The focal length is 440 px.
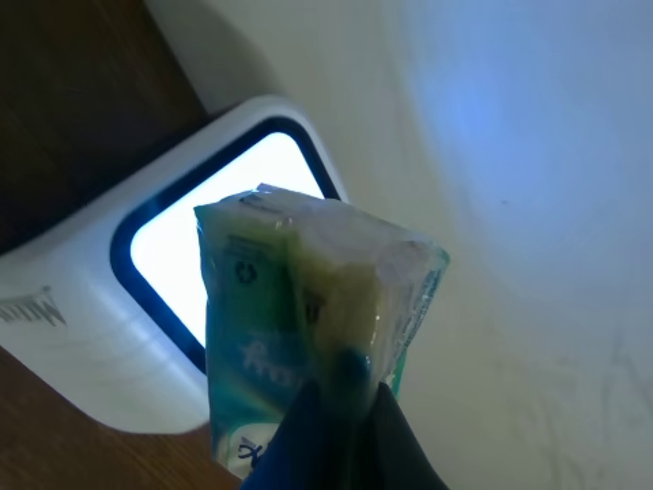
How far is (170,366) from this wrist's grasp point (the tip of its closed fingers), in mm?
84

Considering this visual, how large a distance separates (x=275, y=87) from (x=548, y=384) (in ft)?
0.80

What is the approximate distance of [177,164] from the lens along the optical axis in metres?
0.15

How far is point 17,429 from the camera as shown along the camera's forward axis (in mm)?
172

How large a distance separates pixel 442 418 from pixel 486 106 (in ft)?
0.84

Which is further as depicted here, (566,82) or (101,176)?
(101,176)

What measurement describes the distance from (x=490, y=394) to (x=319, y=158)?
220 millimetres

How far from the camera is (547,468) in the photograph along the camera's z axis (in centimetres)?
33.0

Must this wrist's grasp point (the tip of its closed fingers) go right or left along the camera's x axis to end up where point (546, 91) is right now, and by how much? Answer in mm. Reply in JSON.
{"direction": "right", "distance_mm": 87}

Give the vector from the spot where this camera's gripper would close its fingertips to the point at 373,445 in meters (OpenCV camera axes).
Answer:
(0.004, -0.003, -0.026)

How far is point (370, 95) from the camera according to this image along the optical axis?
0.21 m

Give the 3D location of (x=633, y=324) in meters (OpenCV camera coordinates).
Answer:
(0.161, 0.042, 0.223)

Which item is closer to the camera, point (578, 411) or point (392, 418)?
point (392, 418)

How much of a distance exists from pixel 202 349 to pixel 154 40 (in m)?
0.17

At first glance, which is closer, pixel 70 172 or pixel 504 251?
pixel 70 172

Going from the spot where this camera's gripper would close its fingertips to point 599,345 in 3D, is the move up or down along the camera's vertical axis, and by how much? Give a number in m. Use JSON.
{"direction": "down", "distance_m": 0.022}

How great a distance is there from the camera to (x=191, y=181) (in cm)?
15.4

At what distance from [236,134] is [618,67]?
14.5 centimetres

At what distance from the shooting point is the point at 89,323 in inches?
5.50

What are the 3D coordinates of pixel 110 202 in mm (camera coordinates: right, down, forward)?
(-68, -13, 141)

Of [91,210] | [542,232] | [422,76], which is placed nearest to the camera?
[91,210]

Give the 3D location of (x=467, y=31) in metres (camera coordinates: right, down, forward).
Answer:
(0.057, -0.086, 0.176)

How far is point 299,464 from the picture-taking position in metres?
0.06

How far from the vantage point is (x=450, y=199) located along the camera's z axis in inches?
8.89

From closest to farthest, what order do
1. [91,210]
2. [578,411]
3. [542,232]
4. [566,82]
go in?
1. [91,210]
2. [566,82]
3. [542,232]
4. [578,411]

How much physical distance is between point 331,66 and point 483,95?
0.237 feet

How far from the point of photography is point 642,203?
185mm
